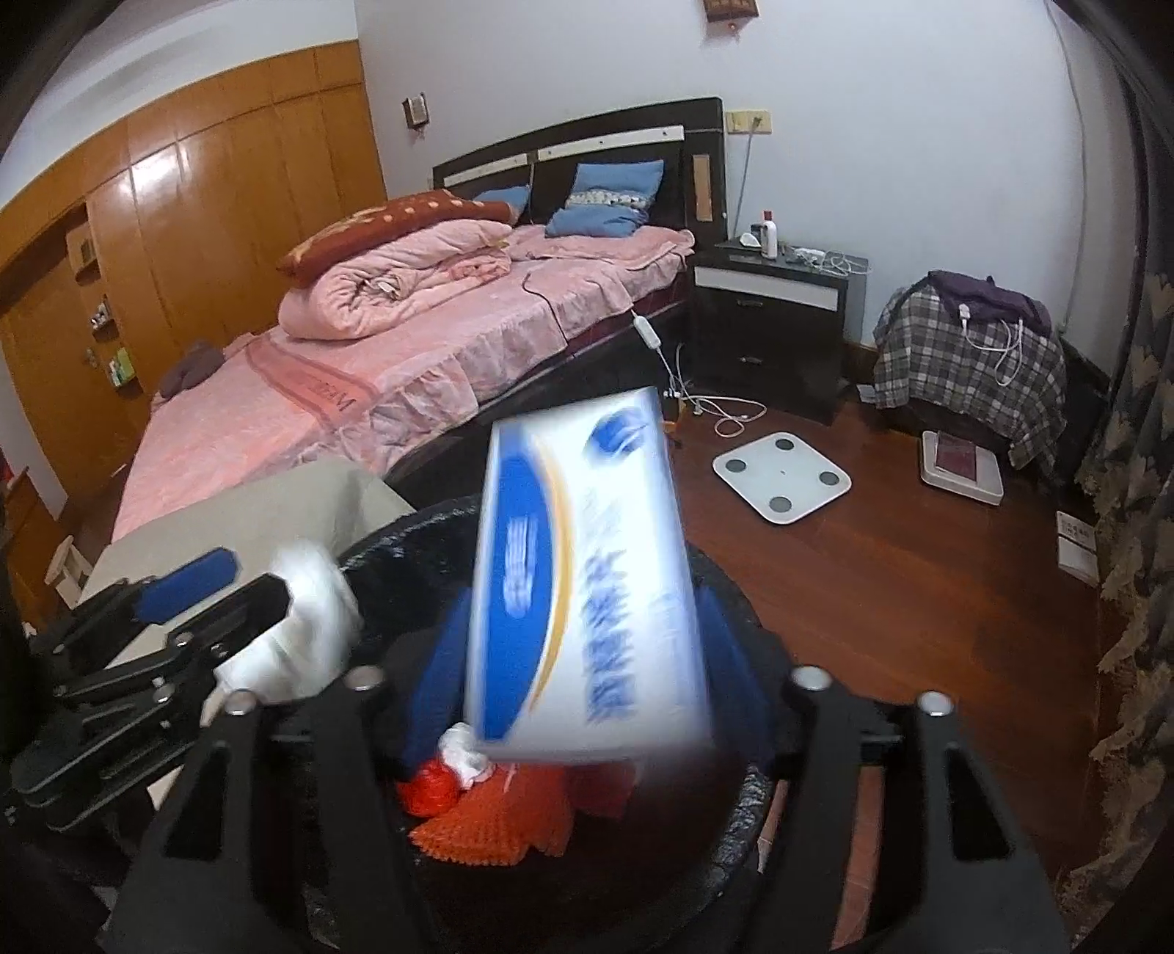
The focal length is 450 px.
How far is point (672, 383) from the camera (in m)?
1.377
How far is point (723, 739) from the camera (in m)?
0.078
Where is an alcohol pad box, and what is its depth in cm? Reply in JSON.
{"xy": [585, 647], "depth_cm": 9.3}
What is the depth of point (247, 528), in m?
0.400
